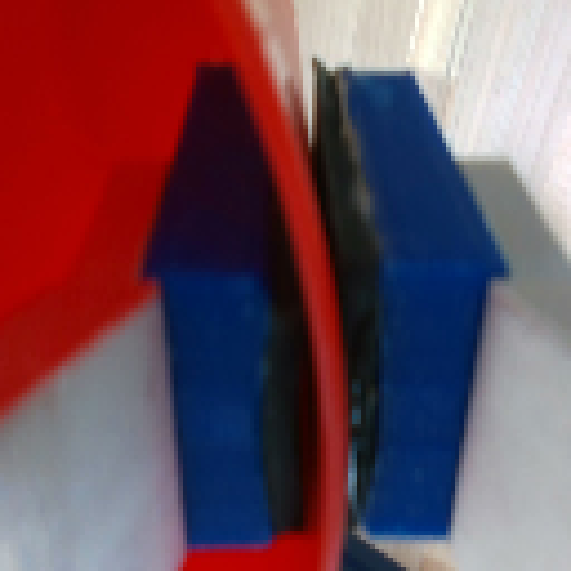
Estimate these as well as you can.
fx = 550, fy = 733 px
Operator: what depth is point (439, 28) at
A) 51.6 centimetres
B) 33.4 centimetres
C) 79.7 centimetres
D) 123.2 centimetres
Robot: B
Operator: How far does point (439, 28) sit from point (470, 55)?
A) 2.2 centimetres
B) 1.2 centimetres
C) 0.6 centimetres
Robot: A
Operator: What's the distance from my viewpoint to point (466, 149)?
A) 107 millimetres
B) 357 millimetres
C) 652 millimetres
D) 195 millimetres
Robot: B
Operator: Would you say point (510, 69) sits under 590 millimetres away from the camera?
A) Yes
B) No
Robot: A
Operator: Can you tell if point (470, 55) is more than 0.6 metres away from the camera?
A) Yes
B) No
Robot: B
